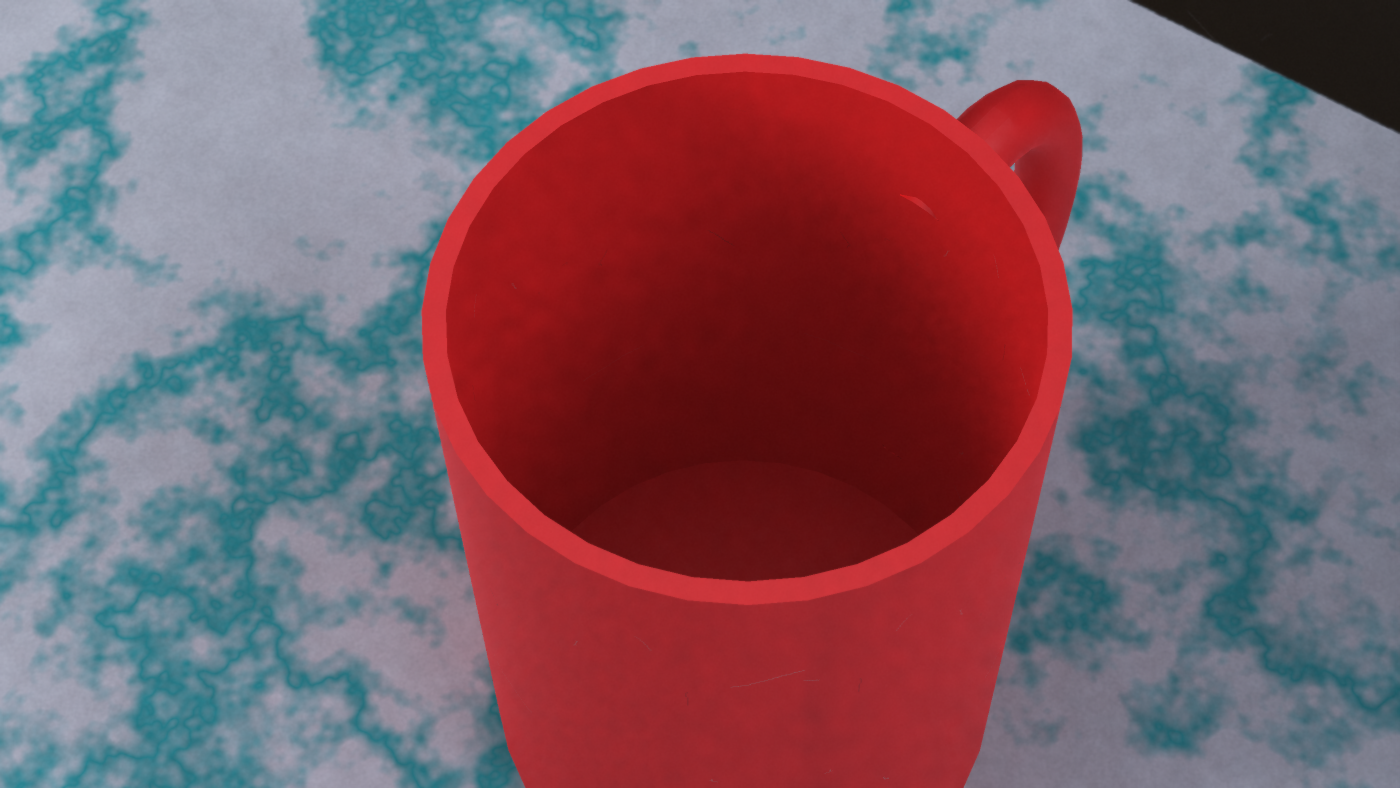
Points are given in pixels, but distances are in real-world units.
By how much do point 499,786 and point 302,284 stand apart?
0.103m

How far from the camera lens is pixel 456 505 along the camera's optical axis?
307mm

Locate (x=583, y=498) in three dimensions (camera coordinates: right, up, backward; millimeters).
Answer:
(-19, -17, -391)

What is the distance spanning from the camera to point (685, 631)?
11.04 inches

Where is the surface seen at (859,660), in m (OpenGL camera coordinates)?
(0.020, -0.033, -0.292)

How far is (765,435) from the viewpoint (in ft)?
1.294

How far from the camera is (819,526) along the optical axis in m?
0.396

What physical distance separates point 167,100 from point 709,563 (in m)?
0.143

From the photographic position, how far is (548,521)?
0.278 meters

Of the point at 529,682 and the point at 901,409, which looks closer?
the point at 529,682

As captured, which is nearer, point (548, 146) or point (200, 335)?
point (548, 146)

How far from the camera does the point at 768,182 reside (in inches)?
13.09

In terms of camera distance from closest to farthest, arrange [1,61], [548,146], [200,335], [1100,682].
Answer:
[548,146] → [1100,682] → [200,335] → [1,61]

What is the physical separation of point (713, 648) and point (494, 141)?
18.1 centimetres

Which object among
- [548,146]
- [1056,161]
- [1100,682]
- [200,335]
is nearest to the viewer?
[548,146]

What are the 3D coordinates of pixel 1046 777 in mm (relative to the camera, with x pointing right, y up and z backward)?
(55, -61, -377)

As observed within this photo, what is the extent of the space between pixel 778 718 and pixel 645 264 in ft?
0.251

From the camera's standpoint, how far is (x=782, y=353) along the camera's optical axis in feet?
1.219

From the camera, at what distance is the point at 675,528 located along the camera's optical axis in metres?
0.396

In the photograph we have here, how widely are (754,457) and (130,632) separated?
4.23 inches

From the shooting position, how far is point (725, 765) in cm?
31.6

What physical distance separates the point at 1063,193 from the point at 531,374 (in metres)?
0.085
